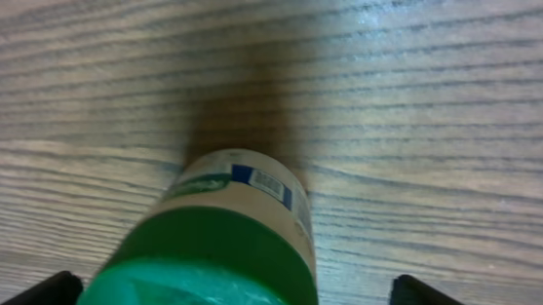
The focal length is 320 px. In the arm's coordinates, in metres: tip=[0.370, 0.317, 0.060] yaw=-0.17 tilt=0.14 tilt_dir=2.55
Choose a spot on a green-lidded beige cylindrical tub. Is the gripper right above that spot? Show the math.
Green-lidded beige cylindrical tub: pixel (225, 243)
Where the gripper would land: (260, 197)
Error right in the picture ≈ -0.002 m
Error up in the picture ≈ 0.023 m, ignoring height (the point only appears below the landing spot because of the viewpoint)
Picture right, in the arm's axes = (cos(yaw), sin(yaw)) = (cos(-0.17), sin(-0.17)) = (0.986, -0.169)
Picture up, in the arm's axes = (-sin(yaw), cos(yaw)) = (0.169, 0.986)
Move = error right × picture right + error up × picture up = -0.002 × (0.986, -0.169) + 0.023 × (0.169, 0.986) = (0.002, 0.023) m
Goal = tip + move = (0.370, 0.317) + (0.002, 0.023) = (0.372, 0.340) m
Distance to move = √(0.002² + 0.023²) = 0.023 m
Lined up (within 0.02 m)? 0.023 ≥ 0.02, so no
